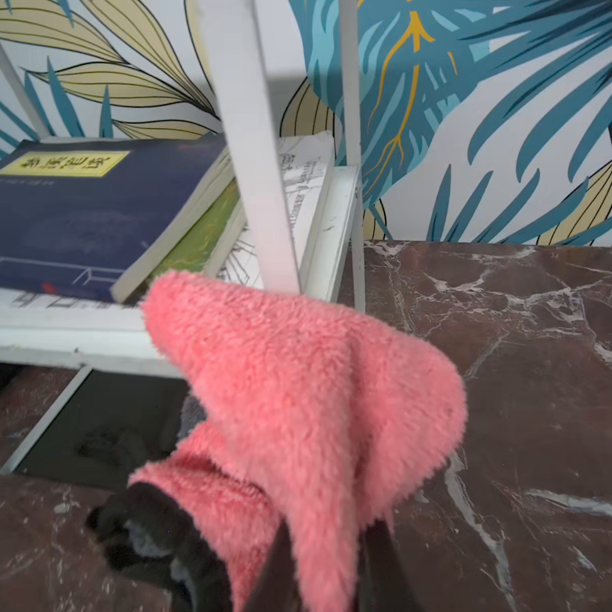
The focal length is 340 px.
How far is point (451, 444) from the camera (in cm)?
8.1
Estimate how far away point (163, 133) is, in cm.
51.3
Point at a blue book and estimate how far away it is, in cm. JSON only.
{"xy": [68, 222], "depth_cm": 18.3}
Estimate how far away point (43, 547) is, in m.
0.262
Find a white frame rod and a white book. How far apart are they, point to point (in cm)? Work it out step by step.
White frame rod: pixel (245, 124), depth ≈ 8.1 cm
White book: pixel (306, 154), depth ≈ 26.4 cm
Gap across the image ≈ 6.6 cm
Depth gap = 26.4 - 8.1 = 18.3 cm
Total distance = √(gap across the image² + depth gap²) = √(6.6² + 18.3²) = 19.5 cm
